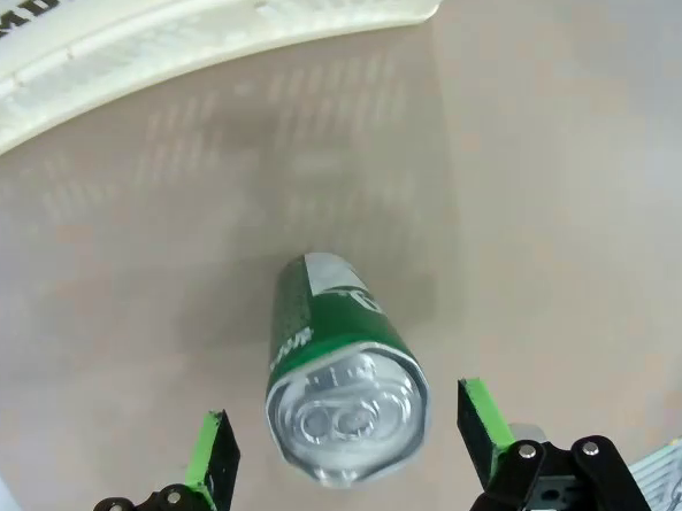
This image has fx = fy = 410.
The distance from the camera to the can at (337, 359) comes out to 5 inches.
Of the spot at (211, 18) and the spot at (275, 498), the more distant from the viewpoint is the spot at (275, 498).
Of the spot at (336, 413) and the spot at (566, 195), the lower depth value goes to the spot at (336, 413).
Taking depth into account, the can at (337, 359) and the spot at (275, 498) are 9 inches apart.
In camera coordinates, the spot at (595, 170) has a depth of 10 inches.
The distance from the camera to the spot at (644, 101) comes out to 10 inches.
Judging by eye, the spot at (54, 413) is 10 inches from the camera.
